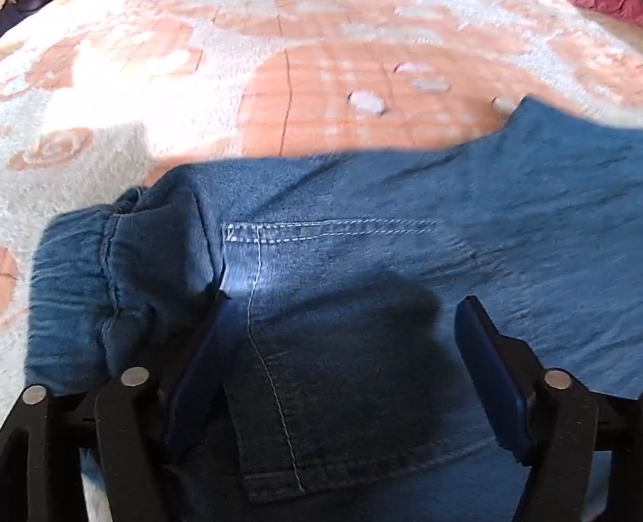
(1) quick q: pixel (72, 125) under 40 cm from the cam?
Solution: Yep
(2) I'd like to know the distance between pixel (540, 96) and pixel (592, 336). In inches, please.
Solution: 10 in
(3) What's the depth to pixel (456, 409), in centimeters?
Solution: 11 cm
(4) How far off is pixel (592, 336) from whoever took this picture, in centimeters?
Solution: 13 cm
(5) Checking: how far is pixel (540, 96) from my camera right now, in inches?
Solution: 11 in
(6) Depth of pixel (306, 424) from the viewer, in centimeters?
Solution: 11 cm
